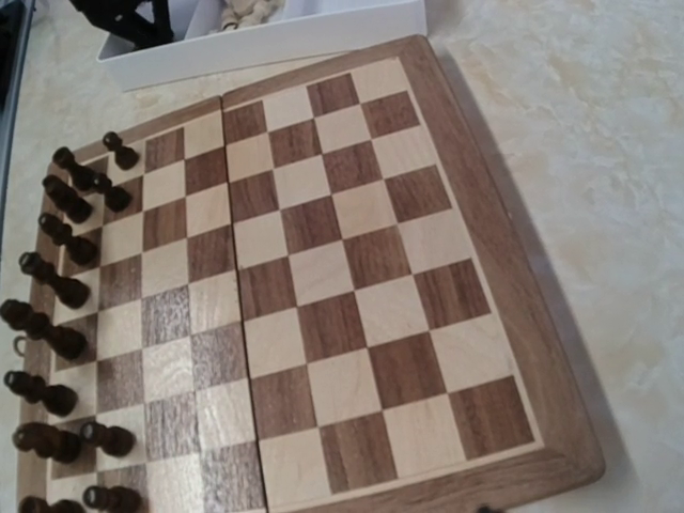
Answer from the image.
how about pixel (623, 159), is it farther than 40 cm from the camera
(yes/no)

no

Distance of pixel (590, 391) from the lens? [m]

0.241 m

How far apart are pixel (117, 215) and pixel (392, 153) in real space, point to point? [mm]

176 mm

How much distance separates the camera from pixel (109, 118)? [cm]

42.4 cm

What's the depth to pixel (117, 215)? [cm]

33.2 cm

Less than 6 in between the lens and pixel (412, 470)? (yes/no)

no

